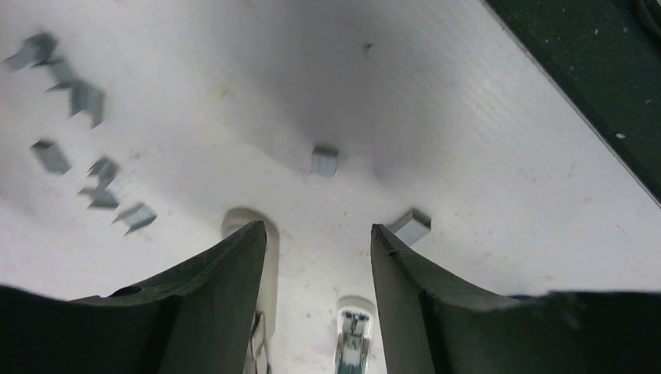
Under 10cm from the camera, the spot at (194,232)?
No.
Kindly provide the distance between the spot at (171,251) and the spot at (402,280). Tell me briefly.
Around 22.3cm.
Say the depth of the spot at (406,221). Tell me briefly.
Maybe 17.6cm.
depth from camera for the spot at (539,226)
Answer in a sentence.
The spot at (539,226) sits about 16.5cm away.
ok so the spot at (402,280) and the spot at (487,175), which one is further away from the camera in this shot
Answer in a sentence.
The spot at (487,175) is further.
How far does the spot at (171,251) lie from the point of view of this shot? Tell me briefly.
Around 25.8cm.
